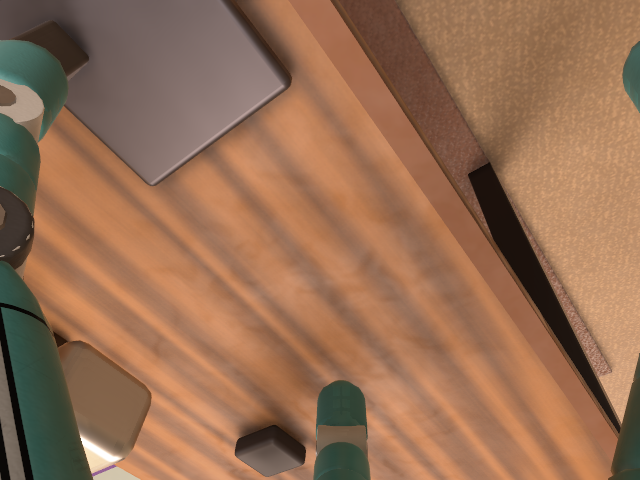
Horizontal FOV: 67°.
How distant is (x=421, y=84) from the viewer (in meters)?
1.06

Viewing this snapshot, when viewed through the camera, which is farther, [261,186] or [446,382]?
[446,382]

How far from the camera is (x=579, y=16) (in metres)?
0.98

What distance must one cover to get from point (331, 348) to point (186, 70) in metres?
0.26

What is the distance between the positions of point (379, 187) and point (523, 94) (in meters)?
0.91

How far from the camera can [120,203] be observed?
1.122 feet

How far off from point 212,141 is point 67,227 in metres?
0.14

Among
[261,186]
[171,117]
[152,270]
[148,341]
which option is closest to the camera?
[171,117]

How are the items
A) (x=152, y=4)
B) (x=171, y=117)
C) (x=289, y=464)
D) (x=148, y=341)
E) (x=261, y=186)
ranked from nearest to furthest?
1. (x=152, y=4)
2. (x=171, y=117)
3. (x=261, y=186)
4. (x=148, y=341)
5. (x=289, y=464)

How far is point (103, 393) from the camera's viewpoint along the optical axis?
123mm

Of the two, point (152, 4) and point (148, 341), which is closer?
point (152, 4)

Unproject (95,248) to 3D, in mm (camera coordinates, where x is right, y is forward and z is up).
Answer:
(-171, 368, -6)

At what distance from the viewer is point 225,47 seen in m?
0.26

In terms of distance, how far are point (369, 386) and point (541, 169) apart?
3.101 feet

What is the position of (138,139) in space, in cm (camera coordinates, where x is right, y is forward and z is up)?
(-11.0, 29.5, 6.1)

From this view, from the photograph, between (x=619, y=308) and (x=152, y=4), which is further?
(x=619, y=308)

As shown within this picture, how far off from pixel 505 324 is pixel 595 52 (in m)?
0.89

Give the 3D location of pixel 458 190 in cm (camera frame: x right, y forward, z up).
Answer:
(9.7, 34.0, 3.5)

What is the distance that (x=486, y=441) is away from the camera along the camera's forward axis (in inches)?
19.71

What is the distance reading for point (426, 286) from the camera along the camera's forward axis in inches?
14.79

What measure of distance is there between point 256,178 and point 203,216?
52 millimetres

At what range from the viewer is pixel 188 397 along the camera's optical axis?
0.48 m

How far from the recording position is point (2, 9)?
253 mm
